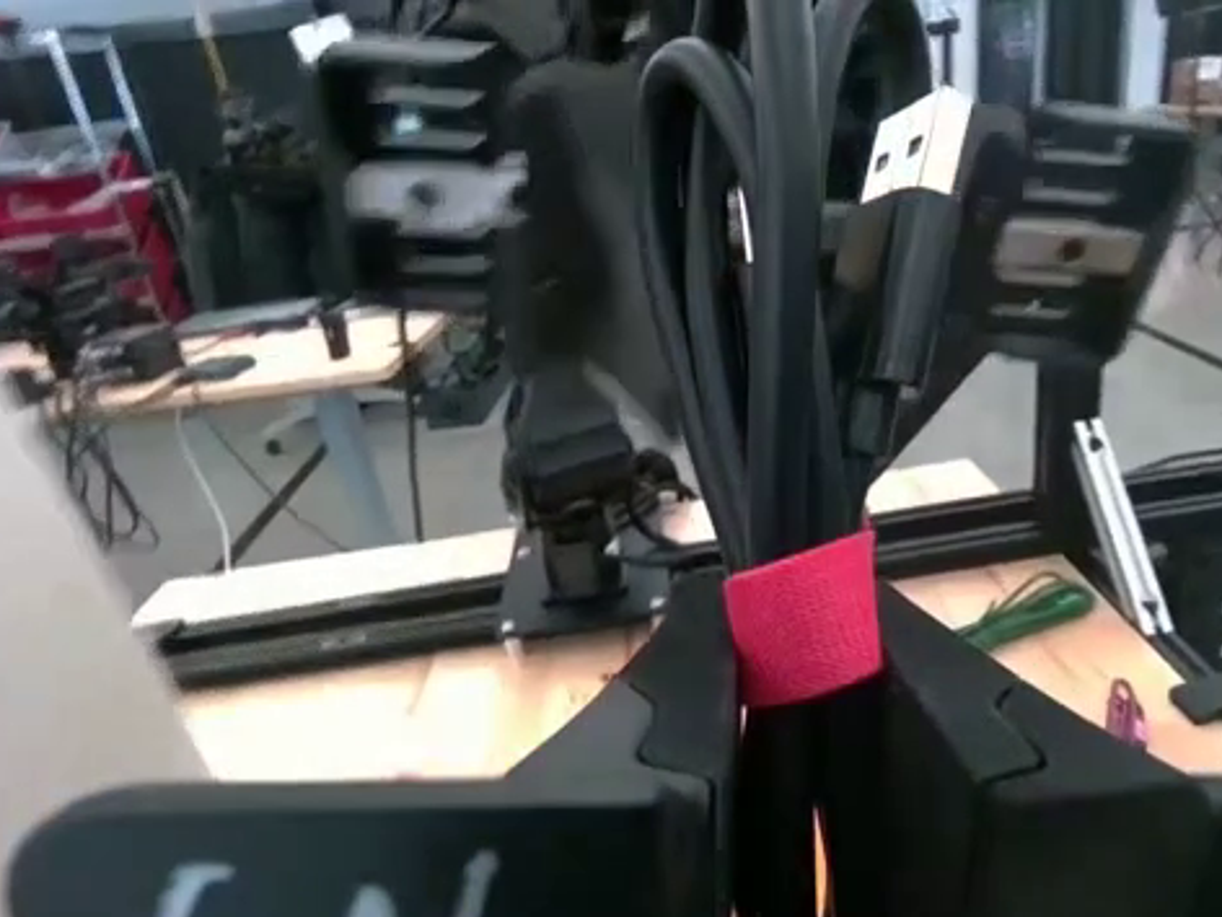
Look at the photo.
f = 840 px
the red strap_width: 1.5 centimetres
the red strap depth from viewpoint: 8.4 centimetres
